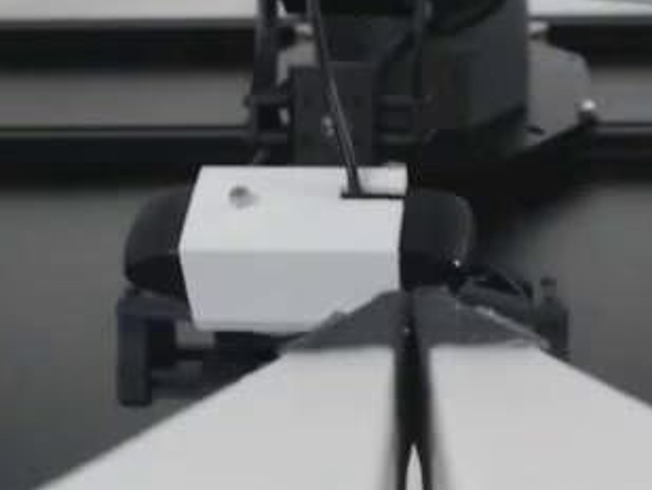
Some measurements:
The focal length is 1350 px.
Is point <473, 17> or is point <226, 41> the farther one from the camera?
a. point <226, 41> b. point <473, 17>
a
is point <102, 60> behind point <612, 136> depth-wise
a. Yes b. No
a
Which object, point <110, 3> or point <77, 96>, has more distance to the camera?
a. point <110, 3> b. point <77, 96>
a
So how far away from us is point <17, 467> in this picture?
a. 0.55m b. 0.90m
a
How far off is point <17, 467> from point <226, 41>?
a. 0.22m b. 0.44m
b
